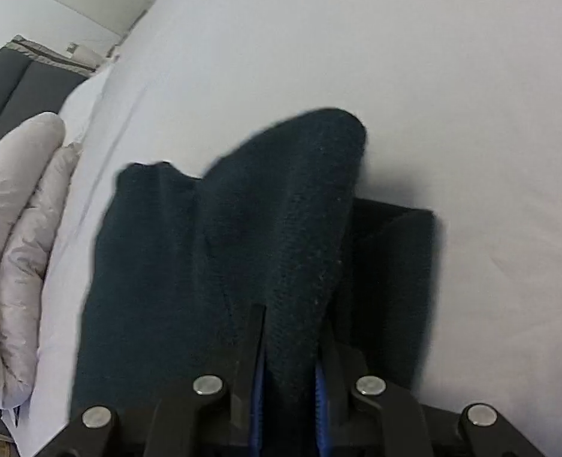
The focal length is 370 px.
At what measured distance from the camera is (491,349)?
0.101m

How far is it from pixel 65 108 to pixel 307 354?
1.596 meters

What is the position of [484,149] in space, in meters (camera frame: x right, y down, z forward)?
(0.079, -0.030, 0.125)

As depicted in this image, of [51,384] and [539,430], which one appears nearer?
[539,430]

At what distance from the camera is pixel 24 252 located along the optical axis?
2.613 ft

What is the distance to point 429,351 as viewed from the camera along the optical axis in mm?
117

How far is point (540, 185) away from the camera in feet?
0.343

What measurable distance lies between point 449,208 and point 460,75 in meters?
0.065

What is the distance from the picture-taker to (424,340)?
0.120 metres

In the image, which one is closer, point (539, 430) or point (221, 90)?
point (539, 430)

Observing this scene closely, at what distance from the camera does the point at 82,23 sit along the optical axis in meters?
1.928

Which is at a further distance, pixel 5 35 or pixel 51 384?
pixel 5 35

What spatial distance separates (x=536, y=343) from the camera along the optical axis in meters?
0.090

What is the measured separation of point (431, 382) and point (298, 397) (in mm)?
54

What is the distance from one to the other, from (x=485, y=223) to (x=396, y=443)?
0.090 metres

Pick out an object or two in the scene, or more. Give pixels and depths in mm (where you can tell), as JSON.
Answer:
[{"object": "rolled pale duvet", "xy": [0, 259], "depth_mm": 757}, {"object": "garment", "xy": [150, 283]}, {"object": "sheet", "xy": [558, 104], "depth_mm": 104}]

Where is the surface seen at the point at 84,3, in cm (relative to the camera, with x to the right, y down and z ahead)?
(-130.9, -145.7, 183.2)

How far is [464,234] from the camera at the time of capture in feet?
0.399
